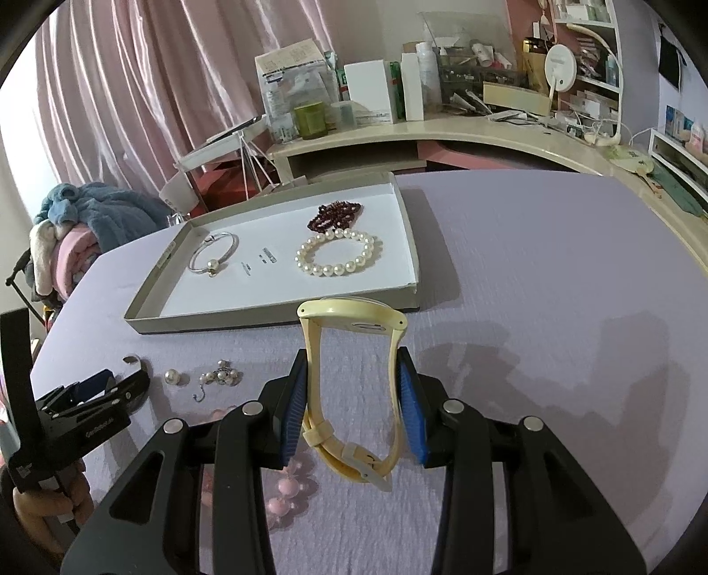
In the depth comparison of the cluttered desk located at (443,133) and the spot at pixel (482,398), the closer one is the spot at pixel (482,398).
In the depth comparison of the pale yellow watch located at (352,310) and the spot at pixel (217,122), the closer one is the pale yellow watch located at (352,310).
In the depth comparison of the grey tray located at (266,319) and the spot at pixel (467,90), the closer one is the grey tray located at (266,319).
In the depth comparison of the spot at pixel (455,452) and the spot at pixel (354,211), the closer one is the spot at pixel (455,452).
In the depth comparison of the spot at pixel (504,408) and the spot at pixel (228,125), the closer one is the spot at pixel (504,408).
